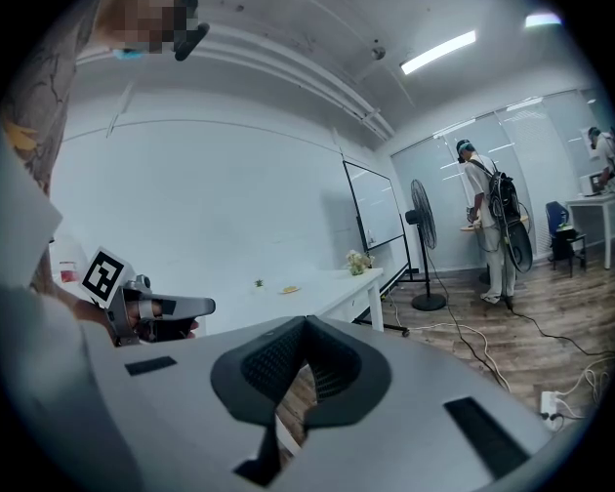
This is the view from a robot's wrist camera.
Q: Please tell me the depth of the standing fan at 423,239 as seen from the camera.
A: 151.6 centimetres
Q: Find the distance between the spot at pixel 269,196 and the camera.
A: 116.2 centimetres
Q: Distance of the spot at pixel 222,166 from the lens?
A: 94.1 centimetres
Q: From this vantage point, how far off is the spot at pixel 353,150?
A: 229.1 centimetres
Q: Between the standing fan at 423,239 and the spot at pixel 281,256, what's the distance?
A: 164.2 centimetres
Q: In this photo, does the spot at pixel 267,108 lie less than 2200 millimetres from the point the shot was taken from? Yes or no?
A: Yes
